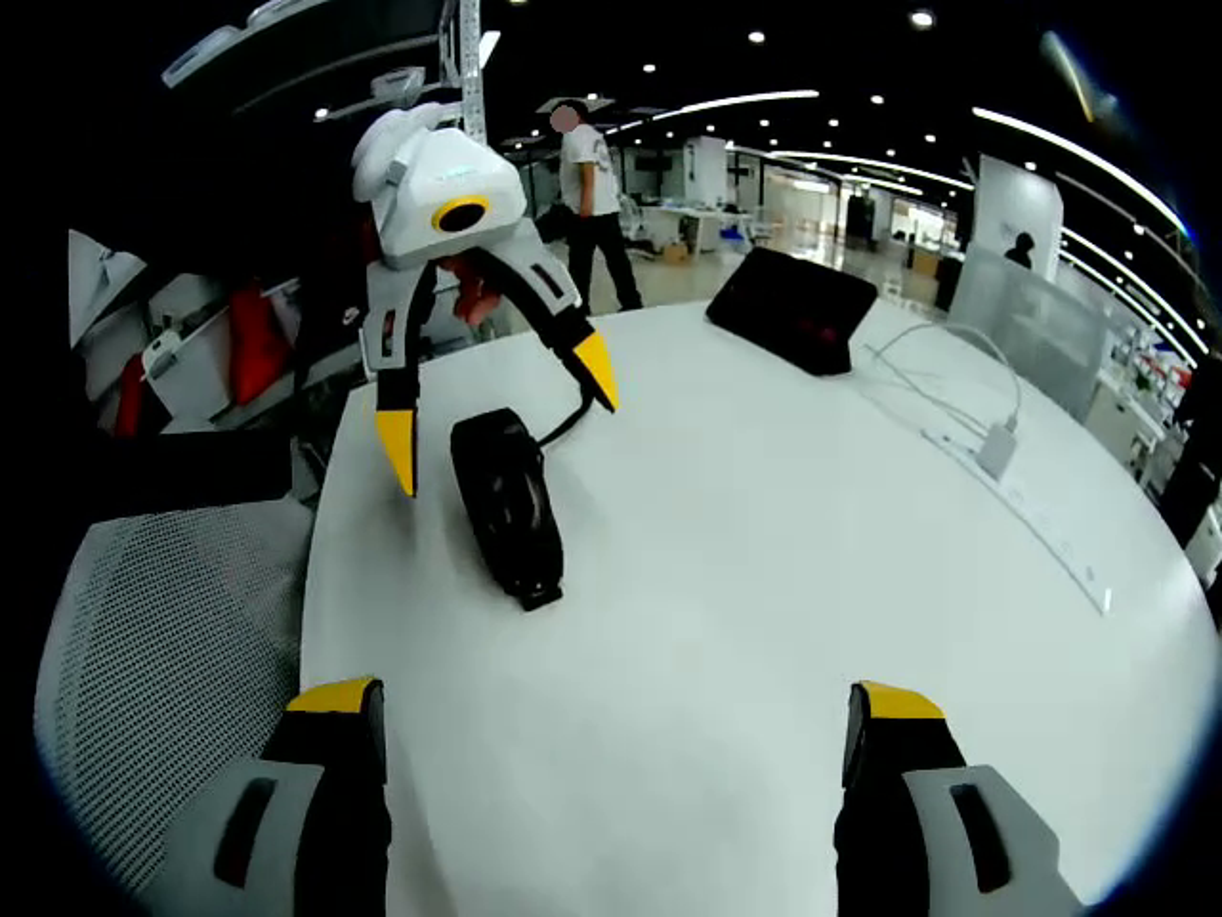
| the tape at (510, 501) longest visible dimension | 11.3cm |
